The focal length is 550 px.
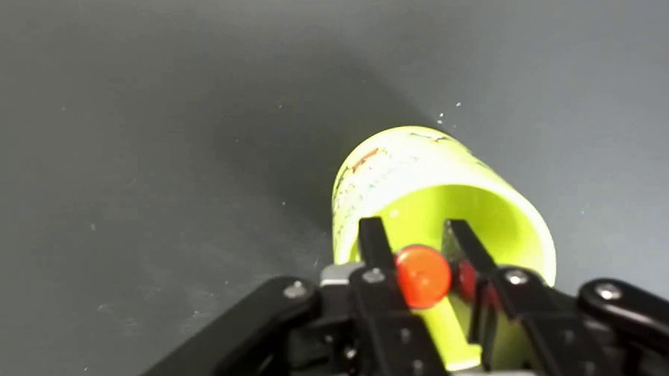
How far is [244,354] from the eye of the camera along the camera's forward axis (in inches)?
3.89

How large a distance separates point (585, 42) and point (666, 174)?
9.0cm

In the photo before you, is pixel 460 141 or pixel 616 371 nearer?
pixel 616 371

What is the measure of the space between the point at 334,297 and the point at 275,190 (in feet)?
0.59

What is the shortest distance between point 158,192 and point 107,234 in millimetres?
41

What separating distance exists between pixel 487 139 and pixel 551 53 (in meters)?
0.05

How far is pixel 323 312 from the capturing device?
12.2cm

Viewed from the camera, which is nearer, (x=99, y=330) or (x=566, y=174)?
(x=566, y=174)

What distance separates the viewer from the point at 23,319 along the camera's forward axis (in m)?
0.32

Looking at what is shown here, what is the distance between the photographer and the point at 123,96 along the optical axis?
284 mm

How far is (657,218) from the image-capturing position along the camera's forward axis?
315 millimetres

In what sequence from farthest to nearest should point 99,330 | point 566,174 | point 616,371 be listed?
point 99,330, point 566,174, point 616,371

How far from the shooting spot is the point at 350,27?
0.28m

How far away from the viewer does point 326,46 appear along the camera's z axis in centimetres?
27.9

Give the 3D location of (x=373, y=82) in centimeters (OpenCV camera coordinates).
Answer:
(2.0, -5.5, 28.5)

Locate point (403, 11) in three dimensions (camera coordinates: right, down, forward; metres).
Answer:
(0.034, -0.088, 0.275)

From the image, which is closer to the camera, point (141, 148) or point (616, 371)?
point (616, 371)

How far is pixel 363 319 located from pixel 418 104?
20.1 cm

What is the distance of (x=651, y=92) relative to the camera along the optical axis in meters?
0.29

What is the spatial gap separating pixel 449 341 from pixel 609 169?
0.15 metres

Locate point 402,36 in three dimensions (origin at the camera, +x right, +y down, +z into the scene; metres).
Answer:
(0.034, -0.077, 0.279)

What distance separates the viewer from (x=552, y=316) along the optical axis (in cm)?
10.6

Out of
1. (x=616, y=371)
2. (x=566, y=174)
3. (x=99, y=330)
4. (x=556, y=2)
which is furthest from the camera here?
(x=99, y=330)
